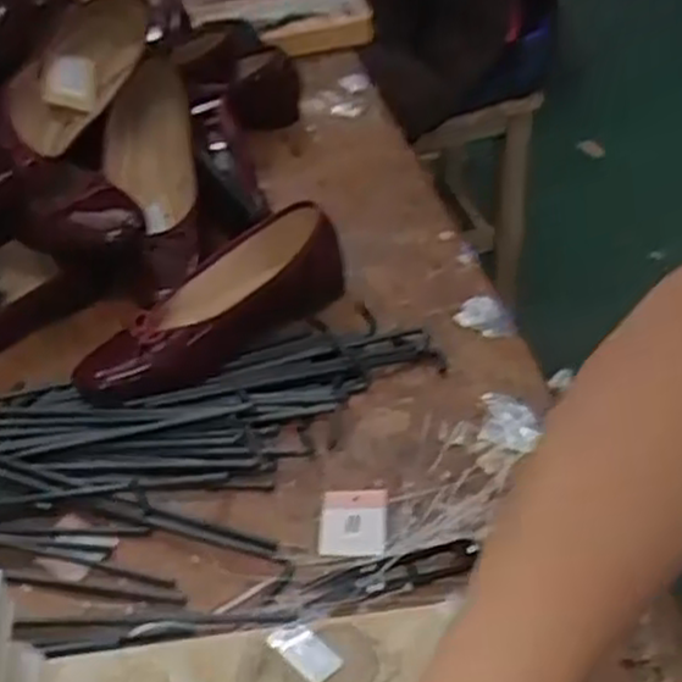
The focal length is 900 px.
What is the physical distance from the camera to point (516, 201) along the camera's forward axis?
148.8 cm

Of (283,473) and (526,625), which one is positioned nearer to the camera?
(526,625)

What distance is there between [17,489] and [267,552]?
17.6 cm

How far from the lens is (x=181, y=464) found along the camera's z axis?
0.58m

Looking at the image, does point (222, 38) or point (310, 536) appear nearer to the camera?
point (310, 536)

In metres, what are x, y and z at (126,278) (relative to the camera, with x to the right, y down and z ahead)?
(-0.174, -0.050, 0.718)

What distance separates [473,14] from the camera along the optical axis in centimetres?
126.8

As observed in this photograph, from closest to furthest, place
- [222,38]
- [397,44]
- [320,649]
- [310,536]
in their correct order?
[320,649] < [310,536] < [222,38] < [397,44]

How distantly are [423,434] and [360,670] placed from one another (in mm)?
185

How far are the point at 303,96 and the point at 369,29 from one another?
0.465 feet

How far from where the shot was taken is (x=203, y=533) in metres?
0.53

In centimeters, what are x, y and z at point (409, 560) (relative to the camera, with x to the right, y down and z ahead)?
(3.9, 12.7, 51.6)

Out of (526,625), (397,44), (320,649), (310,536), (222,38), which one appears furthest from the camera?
(397,44)

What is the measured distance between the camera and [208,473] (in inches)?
22.40

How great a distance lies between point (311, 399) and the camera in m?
0.63

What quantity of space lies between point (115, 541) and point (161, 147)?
1.219ft

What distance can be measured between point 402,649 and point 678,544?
16.9cm

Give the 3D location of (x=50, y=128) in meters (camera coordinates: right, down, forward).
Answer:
(-0.237, -0.173, 0.726)

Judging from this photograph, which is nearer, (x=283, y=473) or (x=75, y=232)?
(x=283, y=473)

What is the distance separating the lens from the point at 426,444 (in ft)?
1.95

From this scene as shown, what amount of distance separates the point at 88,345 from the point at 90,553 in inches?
9.54

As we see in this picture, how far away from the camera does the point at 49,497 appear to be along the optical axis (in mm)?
559

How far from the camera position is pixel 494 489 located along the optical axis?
561 mm
